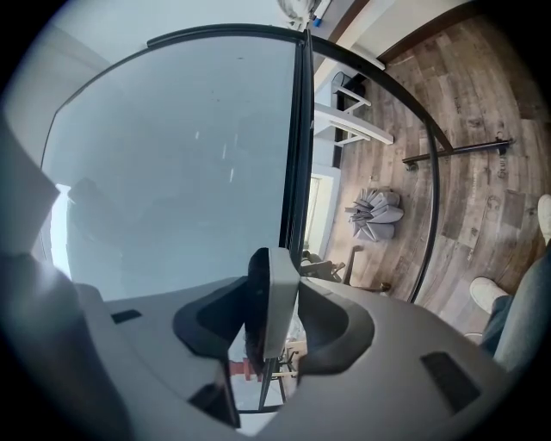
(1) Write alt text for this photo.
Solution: A fisheye view from a gripper facing a black-framed whiteboard in a room with a wood-look floor.
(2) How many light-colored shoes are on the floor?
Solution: There are two light-colored shoes.
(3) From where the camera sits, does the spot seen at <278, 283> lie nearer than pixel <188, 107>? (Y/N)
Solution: Y
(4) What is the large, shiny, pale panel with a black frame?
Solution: A whiteboard.
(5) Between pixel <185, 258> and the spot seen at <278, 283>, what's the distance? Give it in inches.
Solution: ~5.3 inches
